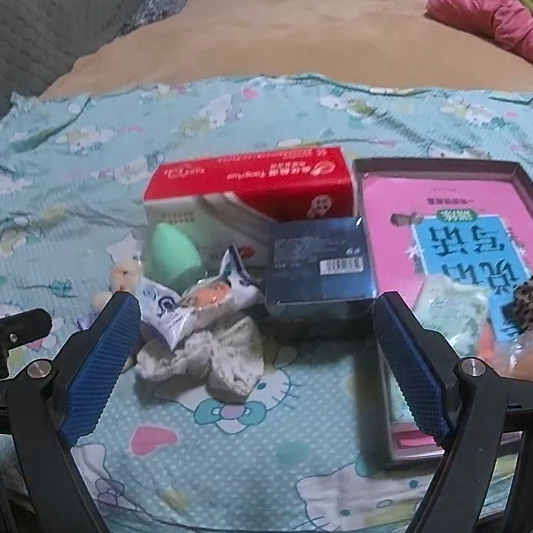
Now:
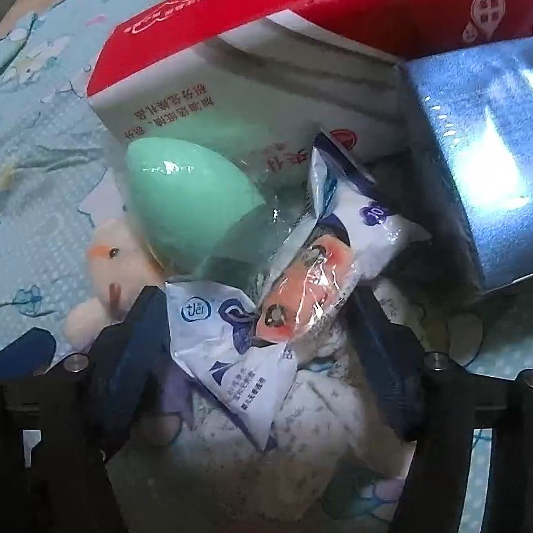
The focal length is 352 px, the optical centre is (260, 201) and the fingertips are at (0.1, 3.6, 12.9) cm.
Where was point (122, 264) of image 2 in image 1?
[129, 278]
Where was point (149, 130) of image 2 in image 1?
[165, 223]
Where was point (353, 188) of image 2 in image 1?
[238, 271]
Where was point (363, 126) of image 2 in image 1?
[257, 247]
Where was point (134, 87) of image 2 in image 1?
[164, 204]
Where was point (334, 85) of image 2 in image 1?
[245, 227]
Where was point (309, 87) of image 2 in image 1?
[235, 225]
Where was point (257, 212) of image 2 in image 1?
[198, 269]
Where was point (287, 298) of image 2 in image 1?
[197, 296]
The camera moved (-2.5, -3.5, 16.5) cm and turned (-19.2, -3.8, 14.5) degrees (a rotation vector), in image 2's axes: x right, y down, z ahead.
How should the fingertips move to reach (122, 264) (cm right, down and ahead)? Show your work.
In image 1: (129, 278)
Lens distortion: too large to triangulate
Depth by eye ≈ 12.7 cm
Right of the camera ≈ -5.3 cm
Down from the camera ≈ 2.4 cm
Offset = (right, down, depth) − fingertips = (-5.3, 2.4, 12.7) − (0.1, 3.6, 12.9) = (-5.4, -1.2, -0.2) cm
If I closed now, would that point be between the fingertips? no
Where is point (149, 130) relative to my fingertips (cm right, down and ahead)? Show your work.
In image 1: (165, 223)
Lens distortion: small
Without the rotation = (165, 223) rotated by (19.2, 3.8, -14.5) degrees = (181, 125)
Shift in x = 181 − 149 = 32 px
Pixels from centre = 181 − 260 = -79 px
Depth = (focal length × move right − pixels from centre × move ahead) / shift = (352 × (-2.5) − (-79) × 16.5) / 32 = (-880 − (-1303.5)) / 32 = 423.5 / 32 = 13.2 cm
Right of the camera ≈ -4.3 cm
Down from the camera ≈ -2.8 cm
Offset = (right, down, depth) − fingertips = (-4.3, -2.8, 13.2) − (0.1, 3.6, 12.9) = (-4.4, -6.4, 0.3) cm
If I closed now, would that point be between the fingertips? no
